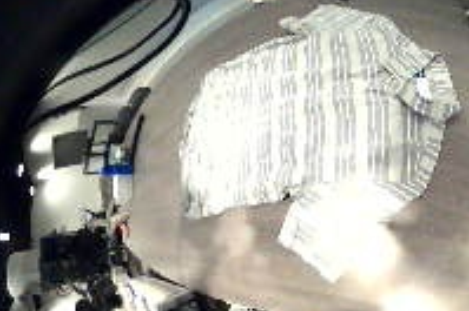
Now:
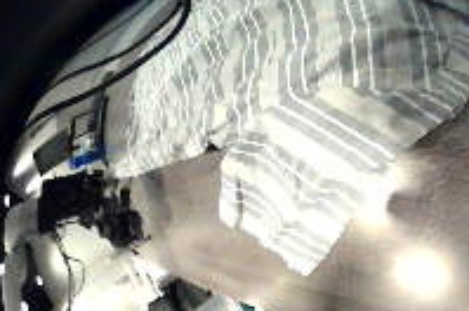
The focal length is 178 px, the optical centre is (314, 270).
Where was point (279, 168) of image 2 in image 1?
[327, 217]
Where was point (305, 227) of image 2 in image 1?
[338, 251]
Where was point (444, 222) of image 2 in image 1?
[415, 248]
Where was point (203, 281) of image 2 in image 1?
[240, 297]
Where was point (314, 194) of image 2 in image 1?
[347, 233]
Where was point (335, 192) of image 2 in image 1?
[358, 232]
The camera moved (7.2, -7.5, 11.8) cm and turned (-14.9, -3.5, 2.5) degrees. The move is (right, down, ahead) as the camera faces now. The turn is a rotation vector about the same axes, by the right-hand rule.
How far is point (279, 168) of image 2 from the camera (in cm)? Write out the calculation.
In image 1: (327, 217)
Lens distortion: too large to triangulate
Depth by eye ≈ 16.2 cm
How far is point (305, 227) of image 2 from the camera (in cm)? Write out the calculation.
In image 1: (338, 251)
Lens distortion: small
Without the rotation = (338, 251) rotated by (14.9, 3.5, -2.5) degrees = (349, 200)
Disparity in x = 349 - 305 = 44 px
Pixels from centre = 349 - 314 = 35 px
Depth = (focal length × move right - pixels from centre × move ahead) / disparity = (178 × 7.2 - 35 × 11.8) / 44 = (1281.6 - 413) / 44 = 868.6 / 44 = 19.7 cm
